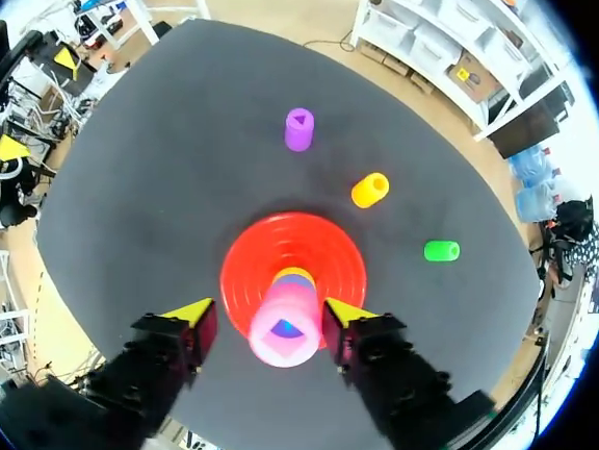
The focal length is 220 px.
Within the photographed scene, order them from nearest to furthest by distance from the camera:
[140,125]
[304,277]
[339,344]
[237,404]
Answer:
[339,344], [304,277], [237,404], [140,125]

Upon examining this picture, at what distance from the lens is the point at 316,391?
0.248 meters

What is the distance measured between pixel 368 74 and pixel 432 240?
130.1 cm

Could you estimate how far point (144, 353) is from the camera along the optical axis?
5.7 cm

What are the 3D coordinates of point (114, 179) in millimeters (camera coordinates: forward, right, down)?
(259, -297, -75)

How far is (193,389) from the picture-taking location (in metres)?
0.237

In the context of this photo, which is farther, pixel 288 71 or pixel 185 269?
pixel 288 71

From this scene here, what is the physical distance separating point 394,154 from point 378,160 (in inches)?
1.24

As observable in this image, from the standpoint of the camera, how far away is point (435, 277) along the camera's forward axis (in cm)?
27.3

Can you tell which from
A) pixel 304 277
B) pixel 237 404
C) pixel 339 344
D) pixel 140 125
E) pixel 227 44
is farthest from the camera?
pixel 227 44

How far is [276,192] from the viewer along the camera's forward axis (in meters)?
0.271

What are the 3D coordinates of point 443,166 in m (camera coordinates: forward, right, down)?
(0.291, 0.235, -0.092)

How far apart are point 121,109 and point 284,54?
12.66 inches

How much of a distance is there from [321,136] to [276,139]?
0.062 metres

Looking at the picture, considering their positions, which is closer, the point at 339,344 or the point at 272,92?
the point at 339,344

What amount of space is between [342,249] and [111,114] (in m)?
0.476

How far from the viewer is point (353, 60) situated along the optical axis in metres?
1.117

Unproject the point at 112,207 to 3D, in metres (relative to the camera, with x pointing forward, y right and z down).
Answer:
(0.255, -0.293, -0.027)

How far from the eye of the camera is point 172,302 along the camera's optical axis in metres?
0.249

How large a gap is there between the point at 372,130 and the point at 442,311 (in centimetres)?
29.3

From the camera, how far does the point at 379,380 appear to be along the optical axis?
0.184 feet

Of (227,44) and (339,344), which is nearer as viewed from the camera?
(339,344)

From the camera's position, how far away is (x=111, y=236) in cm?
25.1
